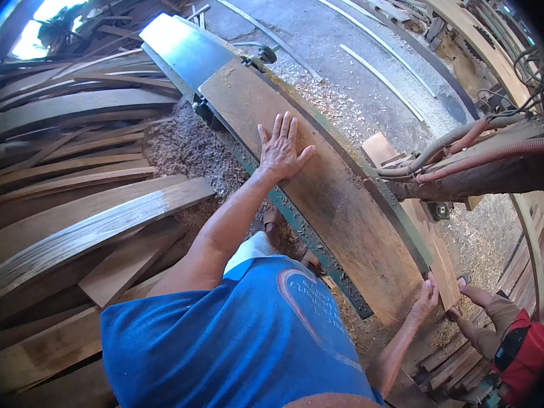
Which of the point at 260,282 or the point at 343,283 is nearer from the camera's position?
the point at 260,282

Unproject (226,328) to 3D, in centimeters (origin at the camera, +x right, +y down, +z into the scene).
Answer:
(-4.1, 11.5, 16.6)

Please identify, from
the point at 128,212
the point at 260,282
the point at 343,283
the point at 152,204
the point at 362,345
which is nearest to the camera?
the point at 260,282

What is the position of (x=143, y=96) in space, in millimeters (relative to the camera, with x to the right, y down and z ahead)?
(-998, -863, 1257)

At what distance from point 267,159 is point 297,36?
157.4cm

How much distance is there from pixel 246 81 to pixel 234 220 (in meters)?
0.42

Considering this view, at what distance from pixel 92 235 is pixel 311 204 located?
960mm

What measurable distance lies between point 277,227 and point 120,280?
934 millimetres

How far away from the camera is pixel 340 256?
1.552 feet

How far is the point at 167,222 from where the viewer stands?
124.4 centimetres

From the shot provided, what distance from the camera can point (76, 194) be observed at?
0.82 meters

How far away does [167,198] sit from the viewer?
111.4 cm

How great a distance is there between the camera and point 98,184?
0.96 m

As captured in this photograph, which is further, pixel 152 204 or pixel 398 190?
pixel 152 204

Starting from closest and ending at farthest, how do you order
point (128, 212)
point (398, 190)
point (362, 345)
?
1. point (398, 190)
2. point (128, 212)
3. point (362, 345)

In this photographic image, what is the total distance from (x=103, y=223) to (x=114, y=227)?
65 millimetres

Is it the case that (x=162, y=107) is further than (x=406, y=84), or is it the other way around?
(x=162, y=107)

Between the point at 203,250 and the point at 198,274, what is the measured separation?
70 mm

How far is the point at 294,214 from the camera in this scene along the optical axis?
617 mm

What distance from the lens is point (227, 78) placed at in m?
0.55

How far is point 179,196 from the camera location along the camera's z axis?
1187 mm

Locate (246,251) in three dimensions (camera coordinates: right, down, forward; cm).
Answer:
(-8.7, 16.3, 69.3)

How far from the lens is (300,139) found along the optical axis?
0.50 m
